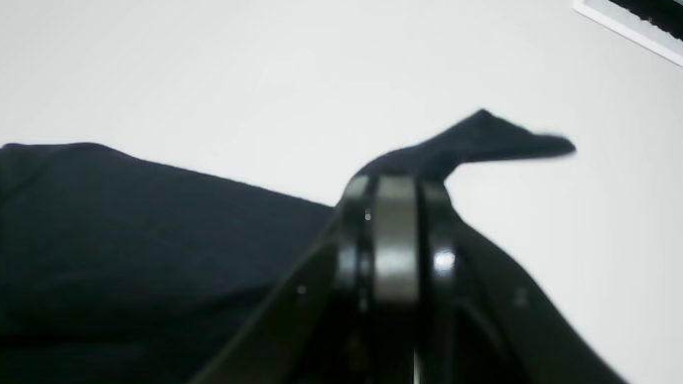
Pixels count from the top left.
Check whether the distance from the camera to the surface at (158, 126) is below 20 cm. nope
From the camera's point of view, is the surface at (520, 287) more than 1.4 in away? yep
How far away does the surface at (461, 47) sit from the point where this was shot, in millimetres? 377 mm
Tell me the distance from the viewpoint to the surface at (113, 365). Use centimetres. 23.4 cm
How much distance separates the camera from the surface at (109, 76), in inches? 12.0 in
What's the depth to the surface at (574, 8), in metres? 0.419 m
